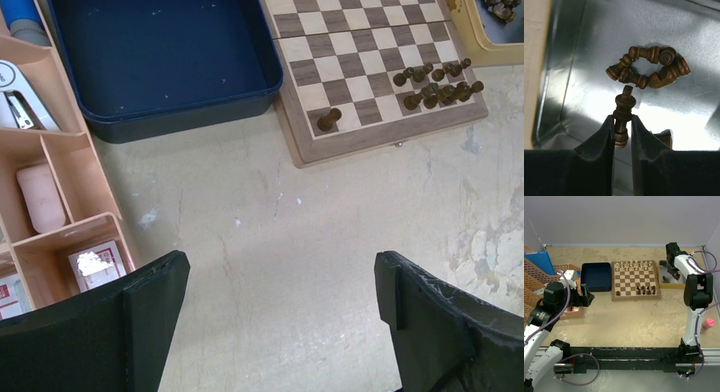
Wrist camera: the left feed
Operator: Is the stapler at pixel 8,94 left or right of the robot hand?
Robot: Left.
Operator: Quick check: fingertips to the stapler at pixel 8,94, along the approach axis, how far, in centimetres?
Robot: Approx. 15.9cm.
